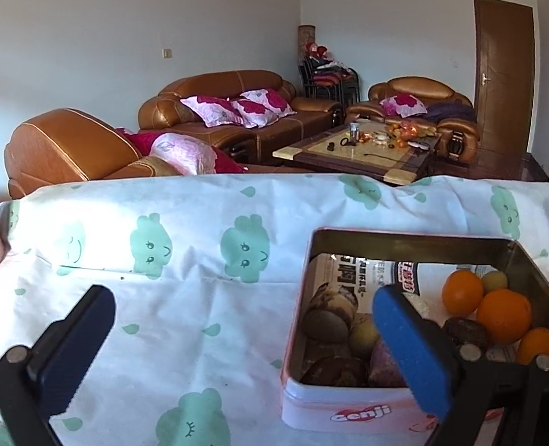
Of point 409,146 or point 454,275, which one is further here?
point 409,146

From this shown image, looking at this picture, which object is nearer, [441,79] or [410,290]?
[410,290]

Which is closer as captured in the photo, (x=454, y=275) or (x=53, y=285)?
(x=454, y=275)

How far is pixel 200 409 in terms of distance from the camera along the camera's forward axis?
0.515 ft

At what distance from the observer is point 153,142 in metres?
1.291

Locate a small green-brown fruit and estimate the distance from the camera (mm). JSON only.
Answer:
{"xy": [493, 281], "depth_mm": 212}

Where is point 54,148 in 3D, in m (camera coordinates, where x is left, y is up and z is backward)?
(0.819, 0.268, -0.925)

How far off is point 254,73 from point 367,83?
1.734 meters

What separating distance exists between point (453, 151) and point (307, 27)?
9.203 feet

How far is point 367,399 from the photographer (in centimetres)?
12.4

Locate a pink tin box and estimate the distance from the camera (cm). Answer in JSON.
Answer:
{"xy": [358, 413], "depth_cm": 13.0}

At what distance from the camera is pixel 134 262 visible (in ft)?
0.901

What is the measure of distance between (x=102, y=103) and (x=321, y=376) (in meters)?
2.550

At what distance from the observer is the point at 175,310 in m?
0.233

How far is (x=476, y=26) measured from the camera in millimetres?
2801

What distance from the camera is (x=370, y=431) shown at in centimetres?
13.9

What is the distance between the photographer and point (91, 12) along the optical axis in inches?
64.98

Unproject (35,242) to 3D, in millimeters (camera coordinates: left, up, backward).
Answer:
(269, -28, -276)

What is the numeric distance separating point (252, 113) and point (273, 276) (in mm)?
2468
